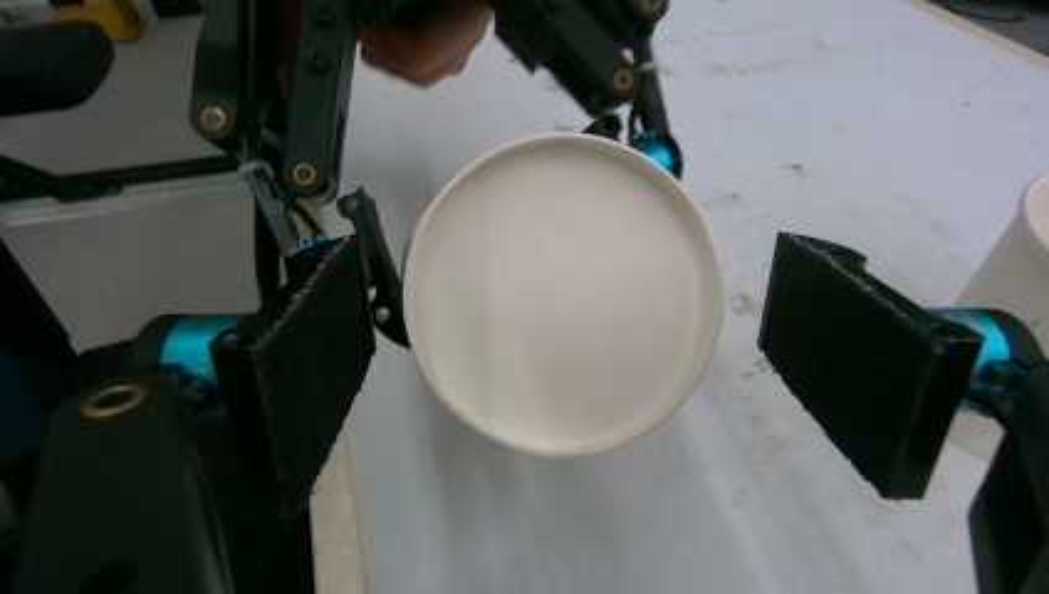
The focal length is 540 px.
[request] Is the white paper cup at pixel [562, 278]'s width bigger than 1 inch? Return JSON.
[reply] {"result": true}
